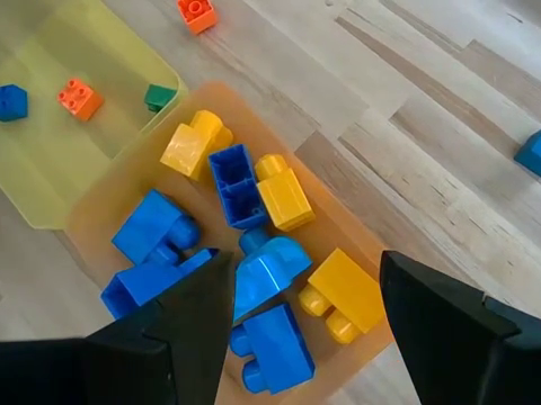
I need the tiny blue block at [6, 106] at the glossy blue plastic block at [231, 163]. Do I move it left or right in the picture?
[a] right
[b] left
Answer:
a
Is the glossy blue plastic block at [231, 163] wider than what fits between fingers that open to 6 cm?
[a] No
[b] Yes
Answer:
a
